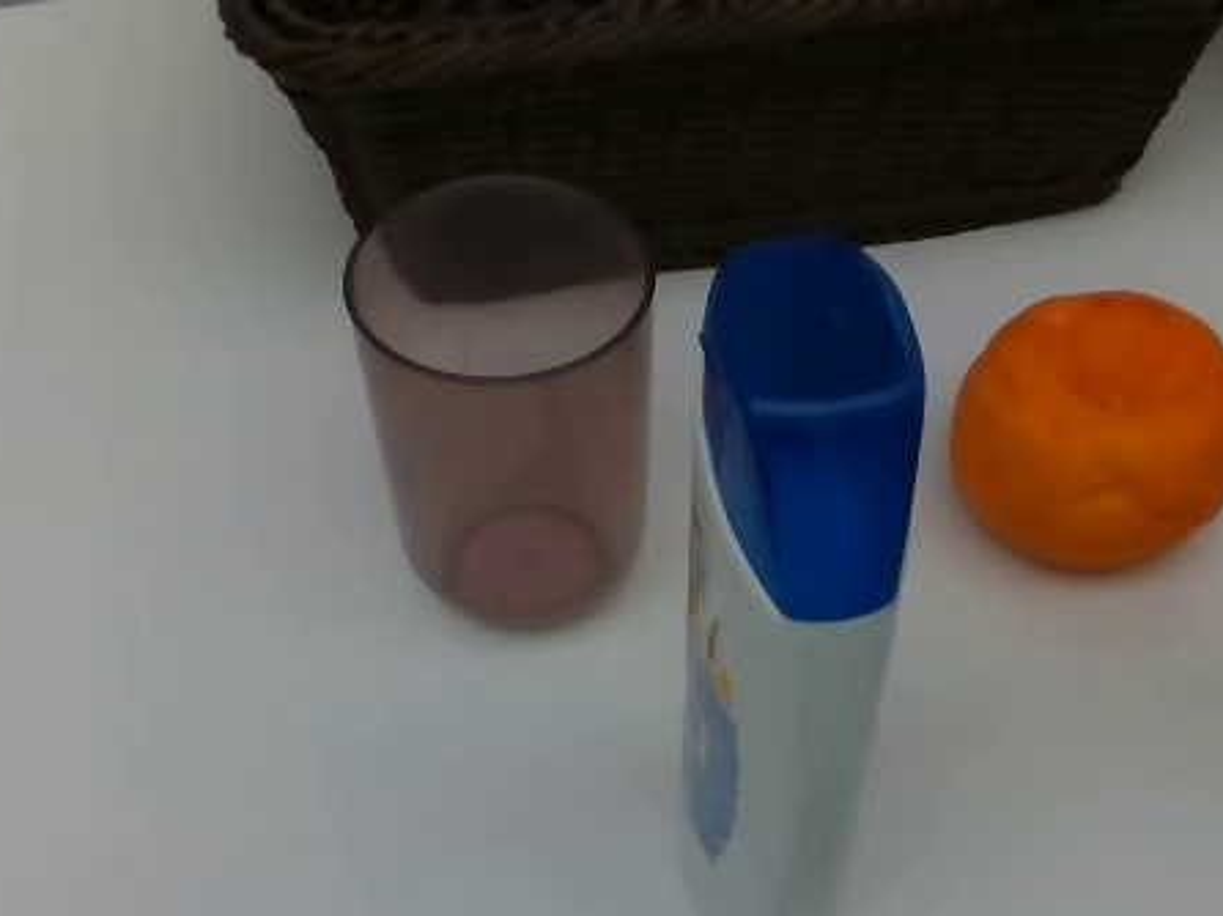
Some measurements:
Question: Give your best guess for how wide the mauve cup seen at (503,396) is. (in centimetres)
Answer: 6.4 cm

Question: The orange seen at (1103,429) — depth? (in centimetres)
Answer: 41.0 cm

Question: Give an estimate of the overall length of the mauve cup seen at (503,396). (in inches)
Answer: 4.4 in

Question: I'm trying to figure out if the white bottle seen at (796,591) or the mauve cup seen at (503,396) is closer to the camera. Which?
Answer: the white bottle

